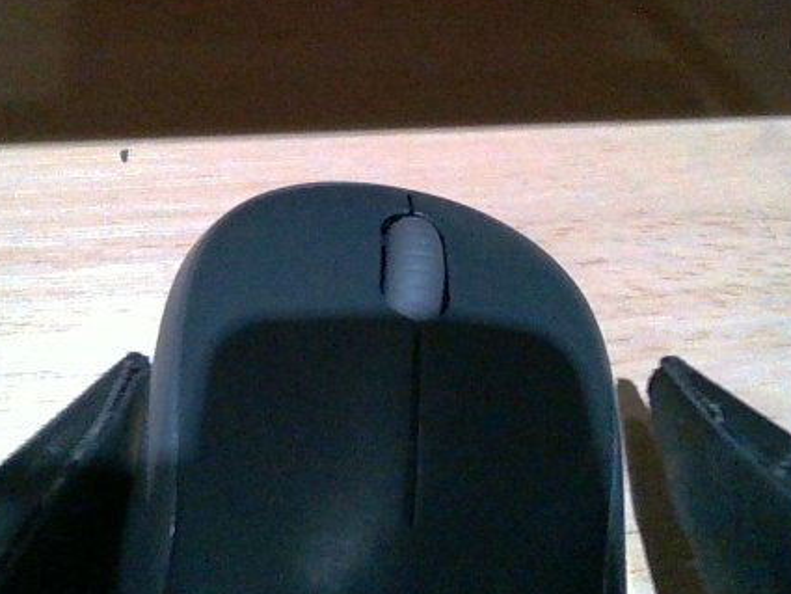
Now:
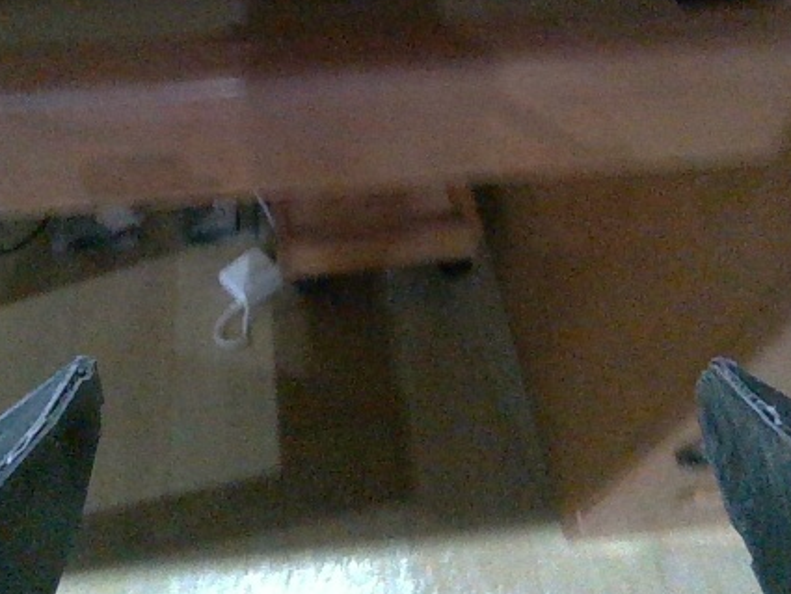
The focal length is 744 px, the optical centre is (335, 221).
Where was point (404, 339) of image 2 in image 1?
hidden
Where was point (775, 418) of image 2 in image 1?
on the gripper
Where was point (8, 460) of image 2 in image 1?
on the gripper
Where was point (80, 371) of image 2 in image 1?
on the gripper
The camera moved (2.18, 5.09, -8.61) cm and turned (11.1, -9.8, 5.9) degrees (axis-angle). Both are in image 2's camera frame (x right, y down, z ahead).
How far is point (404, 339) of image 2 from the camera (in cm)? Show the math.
In image 1: hidden, so can't triangulate
Depth by eye ≈ 90.5 cm
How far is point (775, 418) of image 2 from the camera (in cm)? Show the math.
In image 1: it moves with the camera, so can't triangulate
Depth by eye ≈ 8.6 cm
